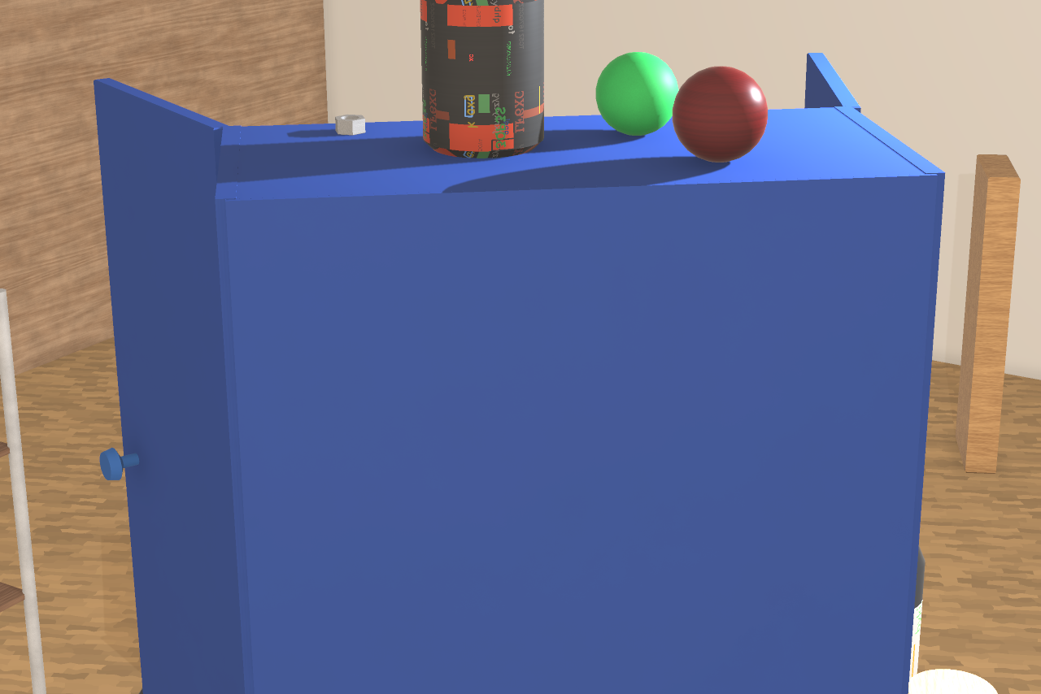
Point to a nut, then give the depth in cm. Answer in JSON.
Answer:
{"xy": [350, 124], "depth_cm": 129.0}

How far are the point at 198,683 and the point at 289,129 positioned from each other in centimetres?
50.2

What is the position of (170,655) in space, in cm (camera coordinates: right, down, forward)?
(-29.7, 26.2, 159.0)

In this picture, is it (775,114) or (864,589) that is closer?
(864,589)

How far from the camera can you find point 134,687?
3419 mm

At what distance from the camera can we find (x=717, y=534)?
4.068 feet

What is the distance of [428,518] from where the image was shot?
1.210 meters

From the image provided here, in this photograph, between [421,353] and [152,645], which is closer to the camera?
[421,353]

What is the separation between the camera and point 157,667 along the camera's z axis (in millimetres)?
1623

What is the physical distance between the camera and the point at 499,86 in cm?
120.6

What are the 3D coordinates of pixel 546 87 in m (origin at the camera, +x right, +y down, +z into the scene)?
(0.078, -0.762, 5.492)

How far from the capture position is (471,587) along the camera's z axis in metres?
1.230

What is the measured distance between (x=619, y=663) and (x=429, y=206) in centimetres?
34.5

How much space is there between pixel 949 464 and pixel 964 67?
42.64 inches

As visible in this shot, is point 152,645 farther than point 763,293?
Yes

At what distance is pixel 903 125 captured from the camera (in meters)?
4.934

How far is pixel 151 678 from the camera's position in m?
1.641

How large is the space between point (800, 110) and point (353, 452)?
16.89 inches
